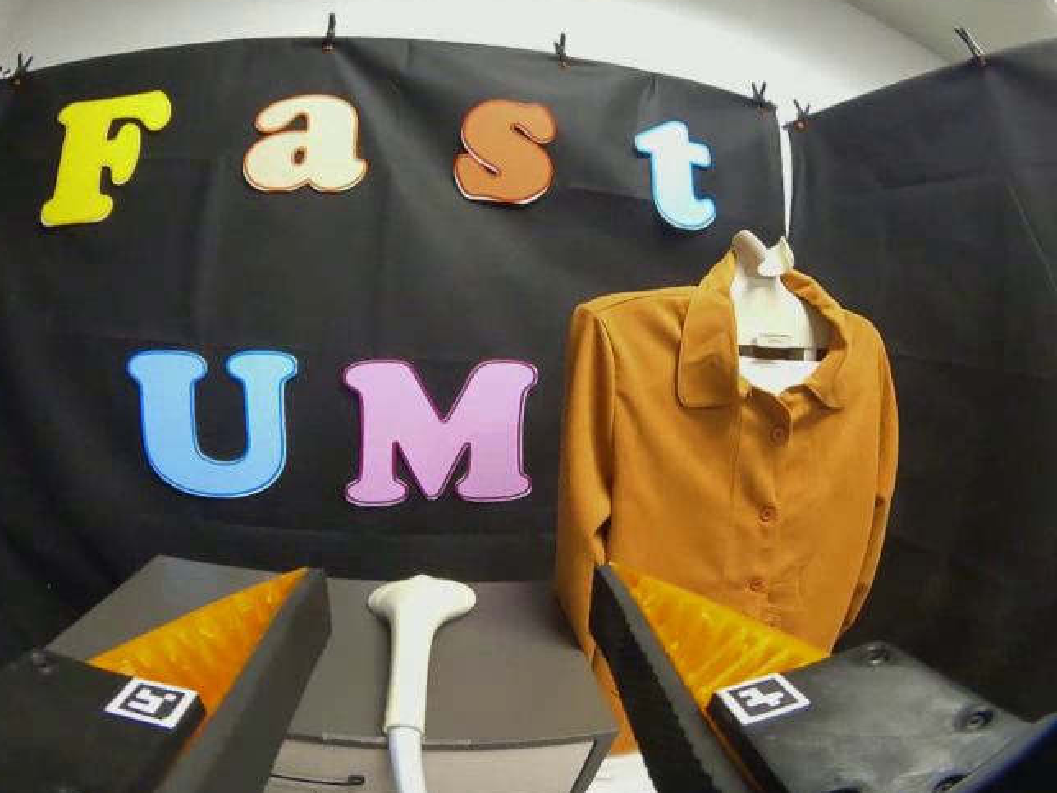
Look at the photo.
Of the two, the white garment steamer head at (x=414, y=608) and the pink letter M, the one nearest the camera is the white garment steamer head.
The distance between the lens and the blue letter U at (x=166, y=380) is 857 mm.
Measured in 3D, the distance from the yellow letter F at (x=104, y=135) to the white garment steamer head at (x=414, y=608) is 1068 mm.
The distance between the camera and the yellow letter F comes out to 797 mm.
